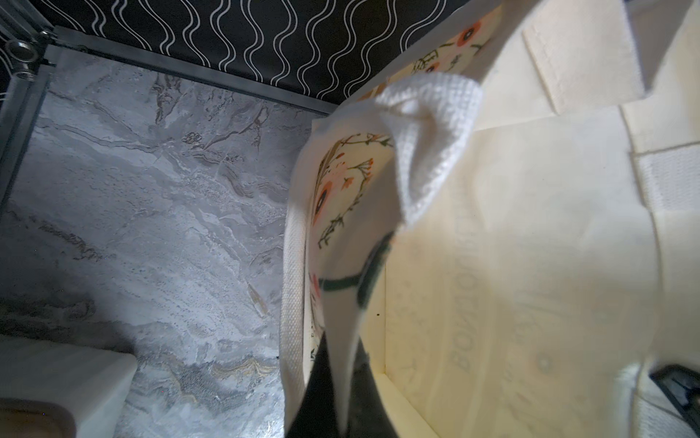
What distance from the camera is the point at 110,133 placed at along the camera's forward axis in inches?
12.69

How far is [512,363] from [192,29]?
1.690ft

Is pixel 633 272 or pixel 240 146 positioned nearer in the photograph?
pixel 633 272

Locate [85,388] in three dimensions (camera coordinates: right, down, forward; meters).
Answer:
(-0.215, 0.140, 0.203)

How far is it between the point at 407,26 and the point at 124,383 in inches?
20.17

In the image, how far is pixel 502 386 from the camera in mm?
202

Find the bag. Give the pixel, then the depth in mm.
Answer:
[511, 246], 208 mm

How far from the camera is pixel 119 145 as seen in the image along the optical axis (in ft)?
1.062

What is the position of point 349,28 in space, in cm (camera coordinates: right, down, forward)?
(0.5, -22.3, 32.5)

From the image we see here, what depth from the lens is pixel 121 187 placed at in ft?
1.041

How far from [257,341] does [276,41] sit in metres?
0.394

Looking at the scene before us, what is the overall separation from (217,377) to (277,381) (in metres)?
0.076

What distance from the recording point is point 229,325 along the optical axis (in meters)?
0.329

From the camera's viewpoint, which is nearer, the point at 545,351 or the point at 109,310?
the point at 545,351

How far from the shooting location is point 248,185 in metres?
0.366

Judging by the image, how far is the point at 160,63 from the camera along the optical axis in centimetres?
36.4

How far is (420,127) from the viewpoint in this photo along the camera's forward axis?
0.061 metres
